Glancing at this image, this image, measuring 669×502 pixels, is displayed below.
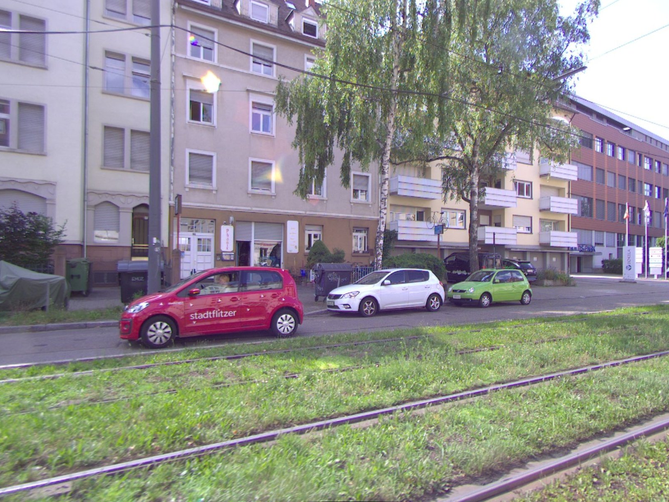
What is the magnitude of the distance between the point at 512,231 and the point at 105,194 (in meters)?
27.3

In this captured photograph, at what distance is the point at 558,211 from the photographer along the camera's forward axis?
3587 centimetres

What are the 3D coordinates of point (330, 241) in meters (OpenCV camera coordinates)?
(-0.22, -0.59, 25.43)

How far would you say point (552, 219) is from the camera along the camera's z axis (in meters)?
36.8

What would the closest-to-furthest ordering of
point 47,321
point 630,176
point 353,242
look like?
1. point 47,321
2. point 353,242
3. point 630,176

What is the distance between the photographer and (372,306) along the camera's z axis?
12.8 meters

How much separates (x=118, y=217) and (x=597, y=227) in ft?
196

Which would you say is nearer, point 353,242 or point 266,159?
point 266,159

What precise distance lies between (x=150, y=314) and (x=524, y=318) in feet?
27.6

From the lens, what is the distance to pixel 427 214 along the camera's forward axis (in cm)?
2915

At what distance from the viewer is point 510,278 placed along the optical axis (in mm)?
16123

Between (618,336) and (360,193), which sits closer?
(618,336)

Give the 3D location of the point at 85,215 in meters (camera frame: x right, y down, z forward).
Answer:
(-11.39, -1.58, 19.58)

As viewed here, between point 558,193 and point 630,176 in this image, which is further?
point 630,176

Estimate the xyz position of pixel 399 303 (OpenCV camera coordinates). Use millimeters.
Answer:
(2130, 1664, 13412)

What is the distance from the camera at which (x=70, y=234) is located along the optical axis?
59.2 feet

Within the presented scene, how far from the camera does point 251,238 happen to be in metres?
23.4

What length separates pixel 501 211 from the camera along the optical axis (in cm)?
3267

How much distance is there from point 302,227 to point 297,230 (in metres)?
0.37

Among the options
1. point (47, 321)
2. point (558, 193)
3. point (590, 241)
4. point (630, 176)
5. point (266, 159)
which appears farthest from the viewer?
point (630, 176)

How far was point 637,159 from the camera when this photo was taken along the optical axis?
6423 cm

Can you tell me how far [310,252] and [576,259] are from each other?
49.3 metres

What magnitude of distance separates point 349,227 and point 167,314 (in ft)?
61.6
